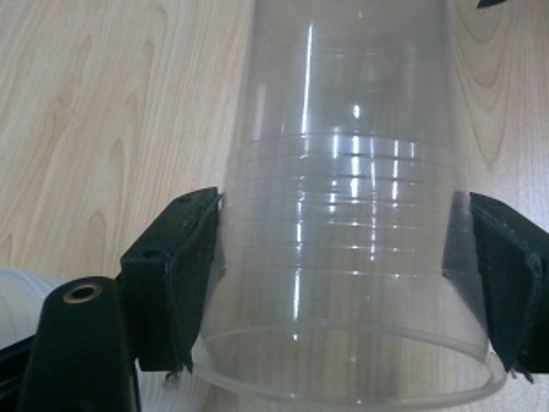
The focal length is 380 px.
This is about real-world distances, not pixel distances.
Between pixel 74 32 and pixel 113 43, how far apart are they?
0.150 feet

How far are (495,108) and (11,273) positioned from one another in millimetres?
218

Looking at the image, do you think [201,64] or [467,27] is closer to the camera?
[467,27]

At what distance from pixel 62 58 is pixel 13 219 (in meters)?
0.132

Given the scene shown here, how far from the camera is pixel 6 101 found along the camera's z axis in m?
0.307

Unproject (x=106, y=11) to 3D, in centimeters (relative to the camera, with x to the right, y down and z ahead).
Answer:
(-13.4, -15.6, 31.2)

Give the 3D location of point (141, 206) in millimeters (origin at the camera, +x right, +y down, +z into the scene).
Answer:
(-79, 1, 232)

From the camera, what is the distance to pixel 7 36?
33.9 cm

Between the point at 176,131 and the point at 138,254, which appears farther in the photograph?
the point at 176,131

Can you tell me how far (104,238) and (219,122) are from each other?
3.84 inches

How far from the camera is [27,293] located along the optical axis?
4.62 inches

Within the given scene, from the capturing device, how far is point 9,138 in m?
0.290

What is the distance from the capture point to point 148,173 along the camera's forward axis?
24.0cm

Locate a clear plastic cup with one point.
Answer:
[340, 212]

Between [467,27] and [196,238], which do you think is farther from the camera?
[467,27]

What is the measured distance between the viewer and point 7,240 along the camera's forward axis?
25.5cm

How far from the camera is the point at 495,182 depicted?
176 mm

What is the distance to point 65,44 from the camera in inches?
12.25
